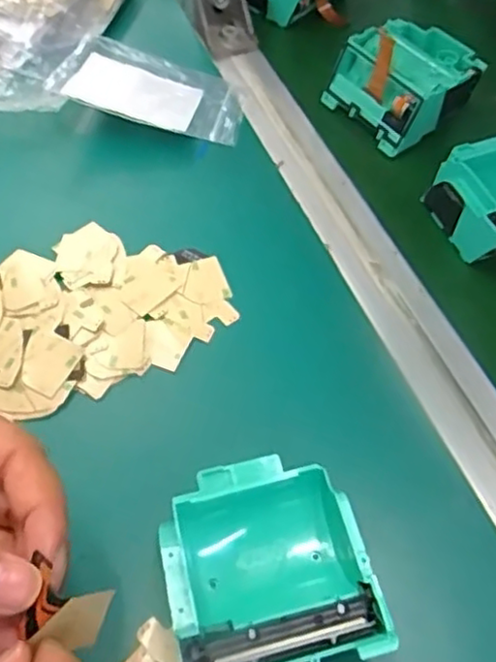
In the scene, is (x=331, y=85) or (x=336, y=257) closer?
(x=336, y=257)

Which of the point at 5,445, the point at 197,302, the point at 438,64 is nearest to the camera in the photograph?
the point at 5,445

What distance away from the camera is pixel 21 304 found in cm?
34.6

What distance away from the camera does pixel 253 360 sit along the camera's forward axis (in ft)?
1.099

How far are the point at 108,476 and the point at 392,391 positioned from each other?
0.139 m

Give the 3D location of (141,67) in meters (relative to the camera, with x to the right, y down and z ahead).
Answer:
(-0.073, -0.181, 0.440)

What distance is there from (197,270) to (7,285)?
10.1cm

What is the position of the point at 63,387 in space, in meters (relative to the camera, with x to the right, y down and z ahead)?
(-0.090, 0.026, 0.323)

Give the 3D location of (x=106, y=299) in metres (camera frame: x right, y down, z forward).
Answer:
(-0.075, -0.018, 0.350)

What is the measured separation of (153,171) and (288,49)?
0.578 feet

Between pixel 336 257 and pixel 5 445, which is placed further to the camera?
pixel 336 257

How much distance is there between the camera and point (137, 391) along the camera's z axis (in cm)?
32.5

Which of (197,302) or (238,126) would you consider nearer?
(197,302)

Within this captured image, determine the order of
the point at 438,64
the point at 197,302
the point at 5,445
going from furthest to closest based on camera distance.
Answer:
the point at 438,64, the point at 197,302, the point at 5,445

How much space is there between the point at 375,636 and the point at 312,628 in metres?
0.022

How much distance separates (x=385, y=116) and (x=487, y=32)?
147 millimetres

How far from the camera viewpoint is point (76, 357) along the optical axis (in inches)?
12.87

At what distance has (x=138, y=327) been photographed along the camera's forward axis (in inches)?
13.49

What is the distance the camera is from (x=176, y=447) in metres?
0.312

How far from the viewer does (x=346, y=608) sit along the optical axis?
0.246 m

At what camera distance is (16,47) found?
0.452m

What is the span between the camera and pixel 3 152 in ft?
1.375

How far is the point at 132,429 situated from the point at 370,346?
12.4 cm
